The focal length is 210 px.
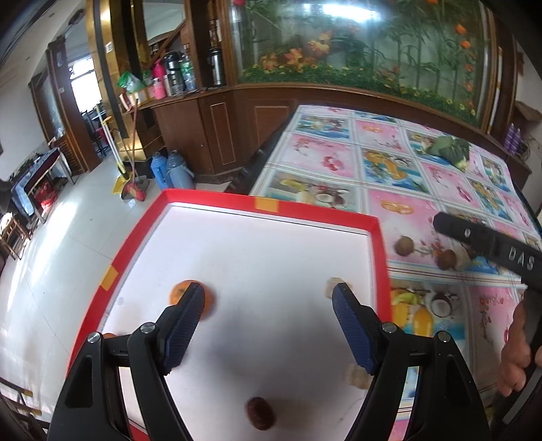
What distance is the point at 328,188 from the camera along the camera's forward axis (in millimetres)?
293

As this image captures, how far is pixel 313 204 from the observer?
0.892ft

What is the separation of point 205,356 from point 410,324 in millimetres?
188

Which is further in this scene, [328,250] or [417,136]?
[417,136]

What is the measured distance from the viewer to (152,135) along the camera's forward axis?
1610 millimetres

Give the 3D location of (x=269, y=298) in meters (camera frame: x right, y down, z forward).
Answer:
(0.001, 0.060, 0.177)

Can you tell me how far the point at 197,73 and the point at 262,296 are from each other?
151.9 centimetres

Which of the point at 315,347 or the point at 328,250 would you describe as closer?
the point at 315,347

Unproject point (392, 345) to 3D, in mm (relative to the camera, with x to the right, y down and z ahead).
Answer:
(46, 43, 59)

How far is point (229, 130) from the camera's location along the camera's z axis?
4.394ft

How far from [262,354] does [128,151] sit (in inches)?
84.62

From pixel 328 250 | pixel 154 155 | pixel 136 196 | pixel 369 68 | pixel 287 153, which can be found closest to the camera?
pixel 328 250

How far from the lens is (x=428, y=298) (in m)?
0.17

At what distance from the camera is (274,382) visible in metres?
0.13

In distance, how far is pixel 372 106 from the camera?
0.96 meters

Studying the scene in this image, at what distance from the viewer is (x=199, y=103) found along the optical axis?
44.03 inches

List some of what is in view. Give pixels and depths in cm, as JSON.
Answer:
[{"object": "shared red-rimmed tray", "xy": [210, 198], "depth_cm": 24.0}]

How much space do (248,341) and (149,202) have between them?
174.9 cm
